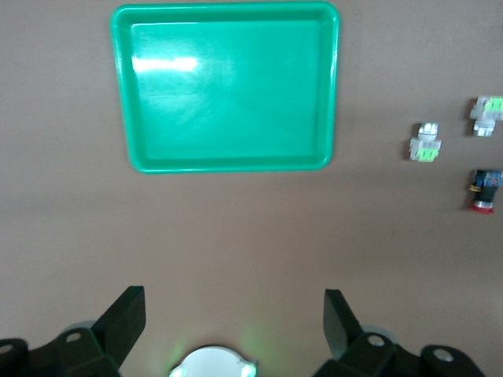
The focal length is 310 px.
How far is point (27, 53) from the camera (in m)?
0.469
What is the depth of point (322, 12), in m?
0.444
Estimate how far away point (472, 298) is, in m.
0.647
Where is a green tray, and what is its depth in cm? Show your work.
Location: (228, 84)
Endpoints: (121, 89), (335, 85)
Size in pixels = sqrt((335 - 121)^2 + (89 - 85)^2) = 214 px
Physical size ≈ 33.3 cm
Depth = focal length * physical size / size in pixels = 310 * 33.3 / 214 = 48.2 cm
